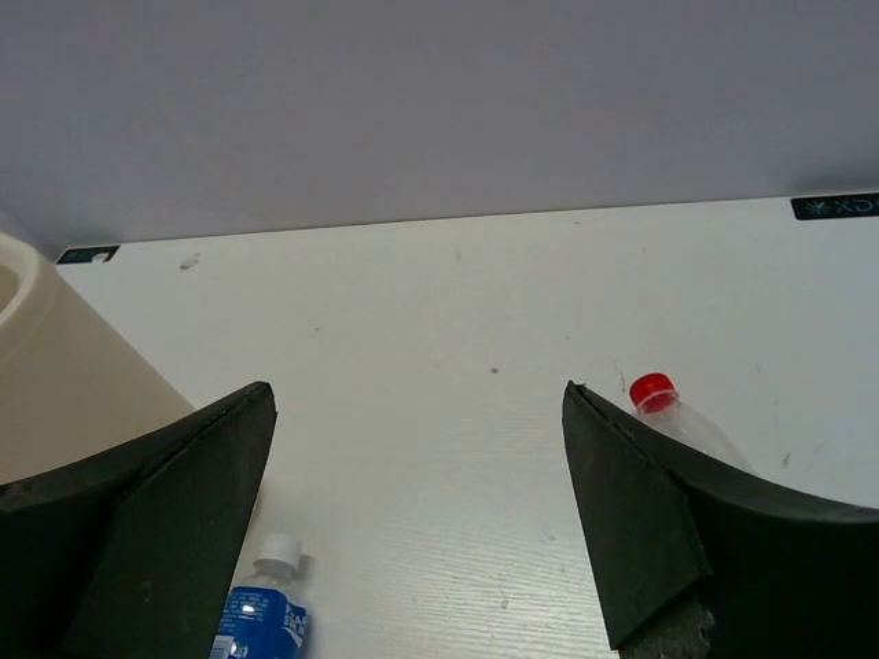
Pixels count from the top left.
<question>Under 100 mm from my fingertips to the bottle at x=264, y=623? Yes or no?</question>
<answer>No</answer>
